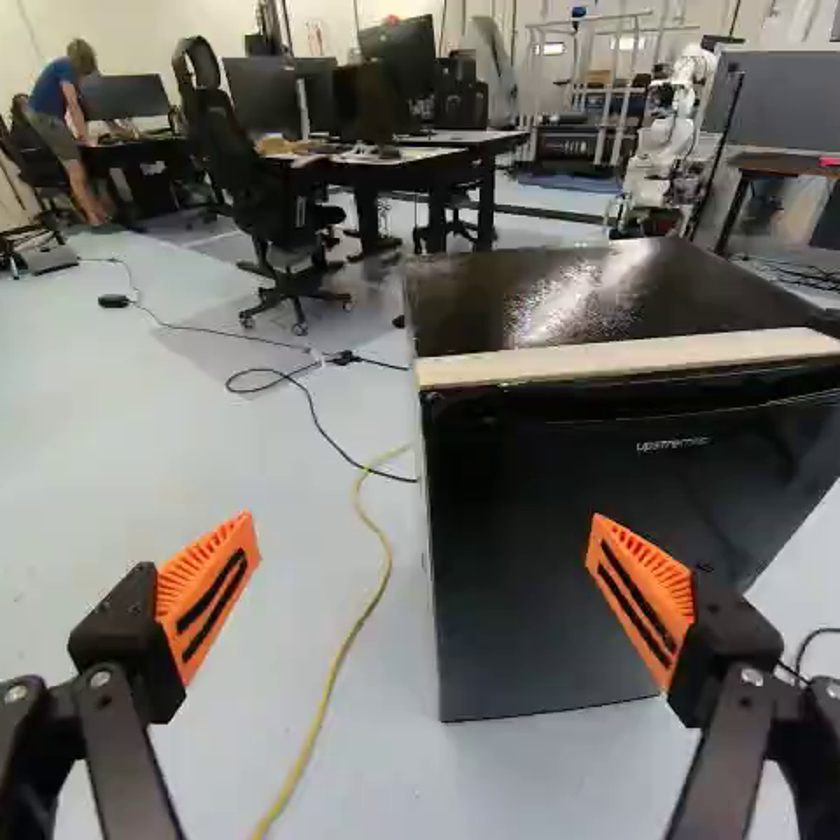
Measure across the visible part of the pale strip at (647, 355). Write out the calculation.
Real size ≈ 41.5 cm
Endpoints: (417, 374), (839, 340)
Size in the image = √((839 - 417)² + (374 - 340)²) = 423 px
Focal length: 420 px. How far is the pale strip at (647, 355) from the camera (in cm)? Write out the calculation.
Depth = focal length × real size / size in the image = 420 × 41.5 / 423 = 41.2 cm
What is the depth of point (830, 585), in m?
1.05
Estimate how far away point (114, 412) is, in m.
1.80
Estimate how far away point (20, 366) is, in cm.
220.1
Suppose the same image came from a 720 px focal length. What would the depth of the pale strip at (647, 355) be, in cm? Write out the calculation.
Depth = focal length × real size / size in the image = 720 × 41.5 / 423 = 70.6 cm
